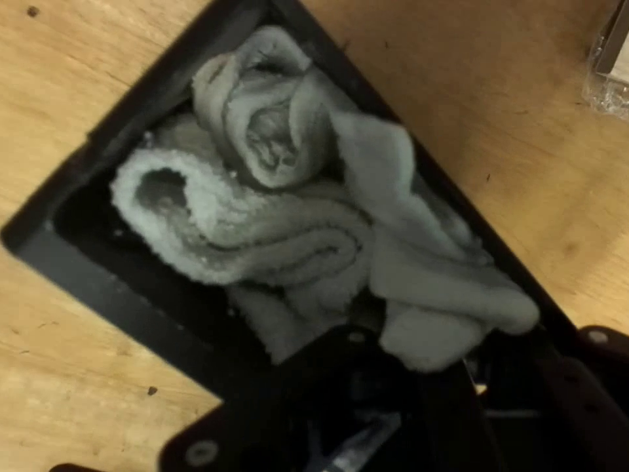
(1) Find the distance between the spot at pixel [595, 42] and the camera. (in centimetres) Just the number.
Solution: 22.2
(2) Looking at this photo, is the spot at pixel [48, 73] or the spot at pixel [464, 304] farther from where the picture was taken?
Solution: spot at pixel [48, 73]
(3) am i right that the spot at pixel [297, 340] is further from camera than the spot at pixel [27, 73]
Return a boolean.
Solution: false
(4) Now find how far the spot at pixel [27, 73] is from the spot at pixel [464, 304]. (in centimetres) Just the number.
Solution: 20.9
(5) Does the spot at pixel [25, 58] lie farther from the camera than the spot at pixel [469, 292]? Return a boolean.
Solution: true
(6) How far do you reckon the spot at pixel [25, 58] is from the spot at pixel [297, 340], in centimetres? Just the number.
Solution: 17.4
